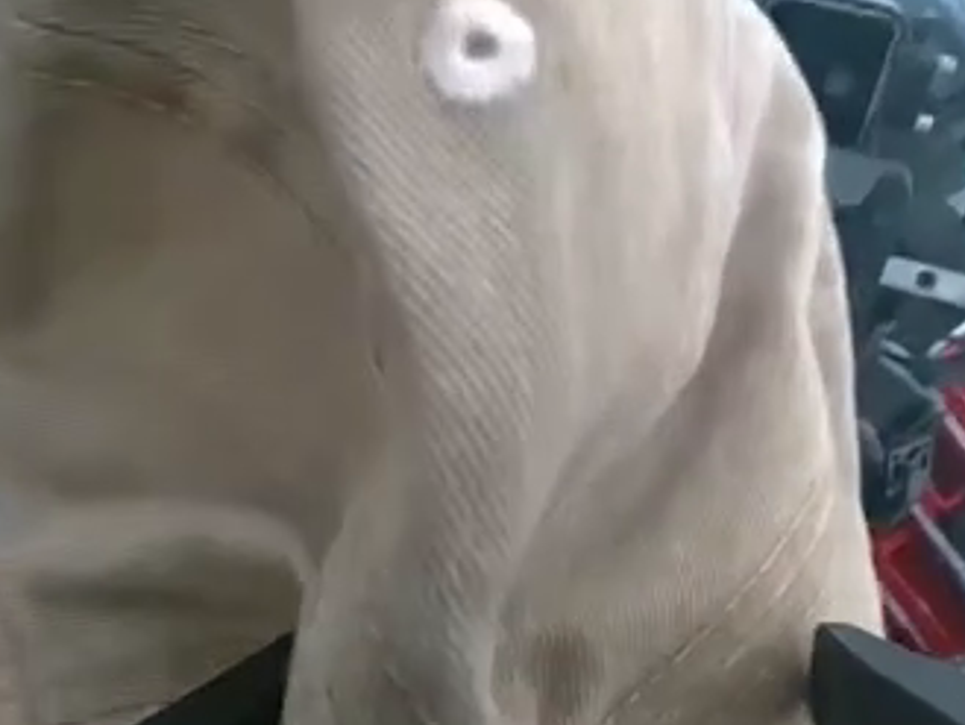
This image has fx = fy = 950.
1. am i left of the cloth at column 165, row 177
No
